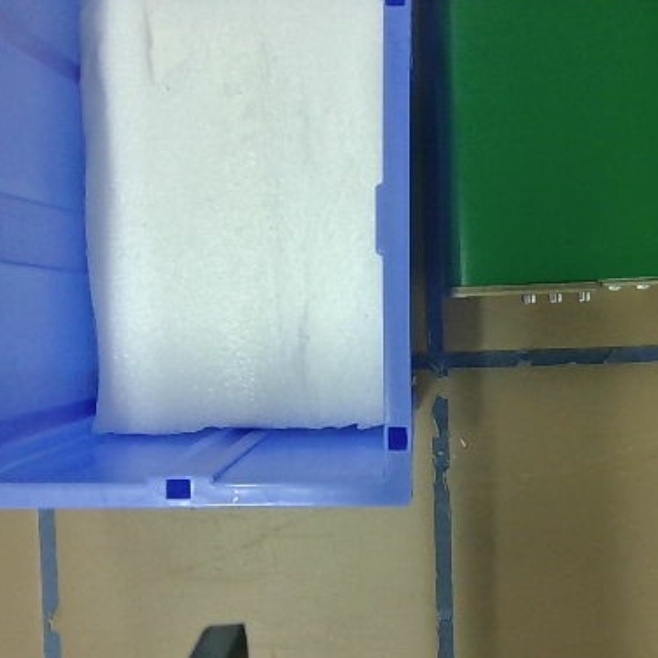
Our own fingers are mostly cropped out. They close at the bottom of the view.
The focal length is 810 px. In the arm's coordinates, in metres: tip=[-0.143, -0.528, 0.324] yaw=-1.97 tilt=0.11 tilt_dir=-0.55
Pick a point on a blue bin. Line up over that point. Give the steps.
Blue bin: pixel (20, 321)
Spot straight below the gripper: (443, 444)
Gap right in the picture: about -0.205 m
Gap up in the picture: about 0.075 m
Picture right, in the arm's axes = (cos(yaw), sin(yaw)) = (cos(-1.97), sin(-1.97)) = (-0.389, -0.921)
Picture up, in the arm's axes = (-sin(yaw), cos(yaw)) = (0.921, -0.389)
Move = gap right * picture right + gap up * picture up = -0.205 * (-0.389, -0.921) + 0.075 * (0.921, -0.389) = (0.149, 0.160) m
New position = tip + move = (-0.143, -0.528) + (0.149, 0.160) = (0.006, -0.368) m
Distance to move = sqrt(0.149^2 + 0.160^2) = 0.219 m
Lined up before moving (within 0.02 m)? 0.219 >= 0.02, so no
